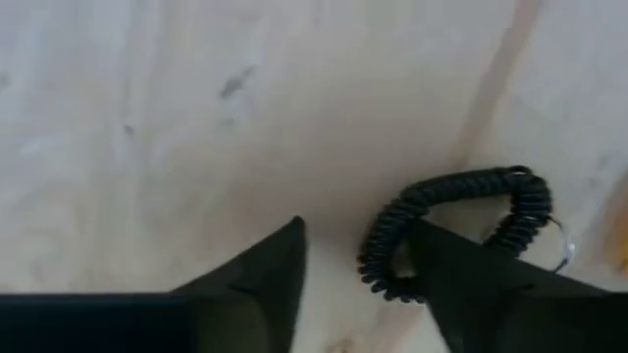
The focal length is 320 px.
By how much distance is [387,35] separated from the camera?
0.096 meters

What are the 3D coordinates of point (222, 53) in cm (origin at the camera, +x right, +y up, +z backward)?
(-2.9, 4.0, -9.8)

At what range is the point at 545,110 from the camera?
0.098m

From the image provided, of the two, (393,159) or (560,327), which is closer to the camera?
(560,327)

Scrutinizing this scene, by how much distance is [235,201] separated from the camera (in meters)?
0.107

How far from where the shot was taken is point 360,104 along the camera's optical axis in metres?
0.097

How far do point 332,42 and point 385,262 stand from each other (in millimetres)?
71

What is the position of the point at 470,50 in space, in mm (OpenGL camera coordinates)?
(47, 40, -96)

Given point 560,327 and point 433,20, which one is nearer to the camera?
point 560,327

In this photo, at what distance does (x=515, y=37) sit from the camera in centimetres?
9.5

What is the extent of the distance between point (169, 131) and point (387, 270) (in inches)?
3.29

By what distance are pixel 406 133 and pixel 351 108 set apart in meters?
0.018

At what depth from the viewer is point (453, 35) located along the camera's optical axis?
9.6 cm

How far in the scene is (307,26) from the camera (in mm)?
97

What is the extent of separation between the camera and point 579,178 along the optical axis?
0.322 feet

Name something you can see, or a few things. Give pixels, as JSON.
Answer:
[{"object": "black coiled elastic ring", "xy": [461, 226]}]
